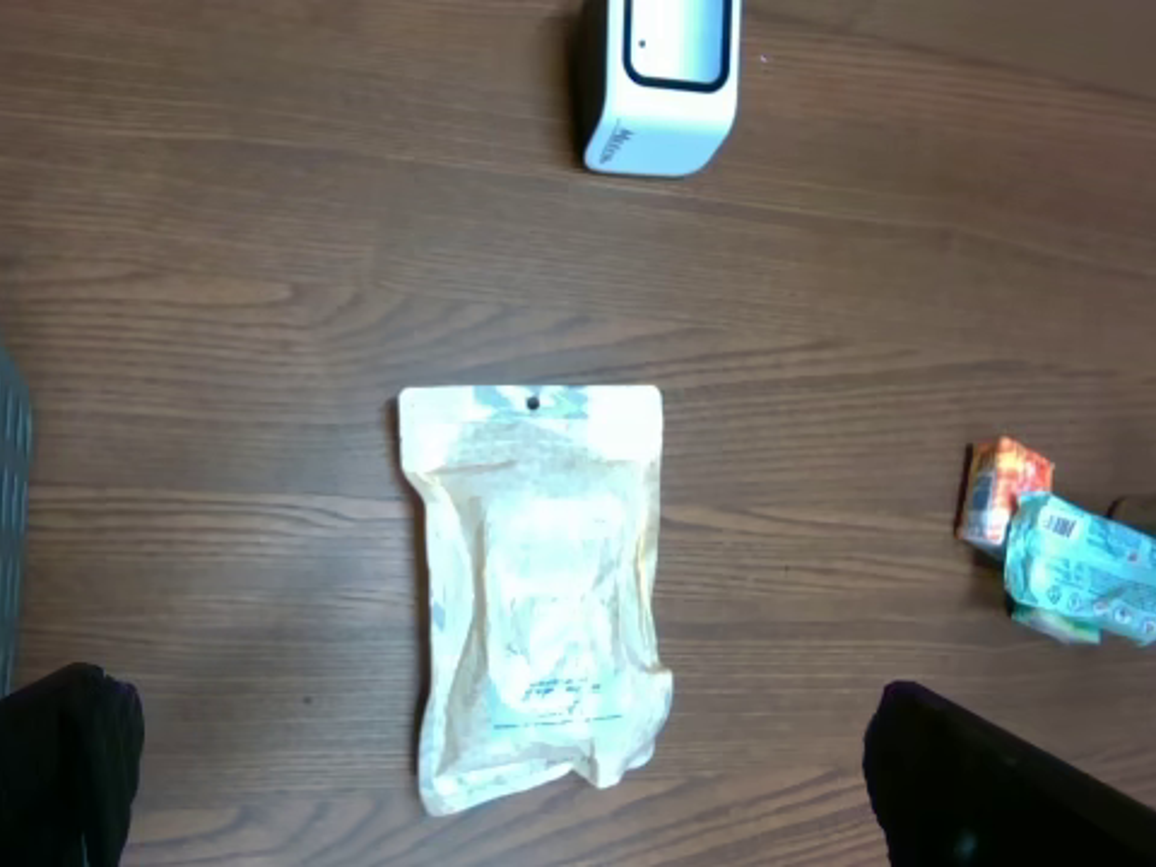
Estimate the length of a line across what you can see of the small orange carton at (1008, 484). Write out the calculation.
Physical size: about 8.0 cm
Endpoints: (995, 555), (1016, 444)
Apparent size = sqrt((1016 - 995)^2 + (555 - 444)^2) = 113 px
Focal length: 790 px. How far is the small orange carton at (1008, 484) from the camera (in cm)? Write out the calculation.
Depth = focal length * physical size / apparent size = 790 * 8.0 / 113 = 55.9 cm
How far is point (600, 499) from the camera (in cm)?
44.8
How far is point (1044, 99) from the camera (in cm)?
65.2
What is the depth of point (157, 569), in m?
0.410
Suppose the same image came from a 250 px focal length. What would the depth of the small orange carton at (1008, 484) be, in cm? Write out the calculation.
Depth = focal length * physical size / apparent size = 250 * 8.0 / 113 = 17.7 cm
